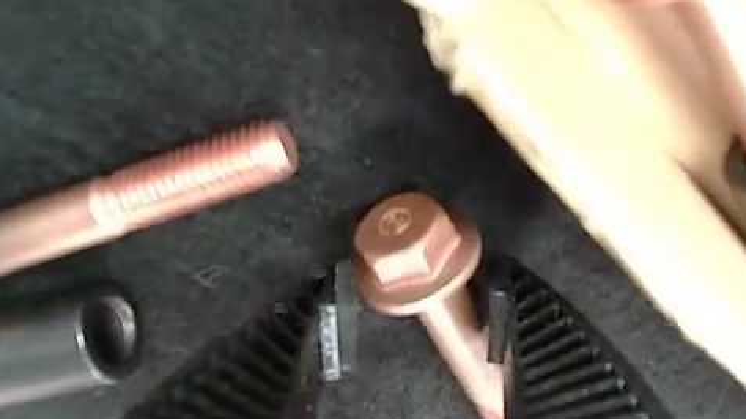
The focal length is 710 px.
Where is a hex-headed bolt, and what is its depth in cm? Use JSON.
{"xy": [416, 255], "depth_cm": 11.3}
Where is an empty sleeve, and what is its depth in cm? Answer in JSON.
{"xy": [33, 355], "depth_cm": 12.8}
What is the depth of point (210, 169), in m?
0.114
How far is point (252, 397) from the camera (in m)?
0.096
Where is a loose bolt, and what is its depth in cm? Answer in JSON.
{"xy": [159, 200], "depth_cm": 11.7}
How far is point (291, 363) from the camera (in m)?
0.103
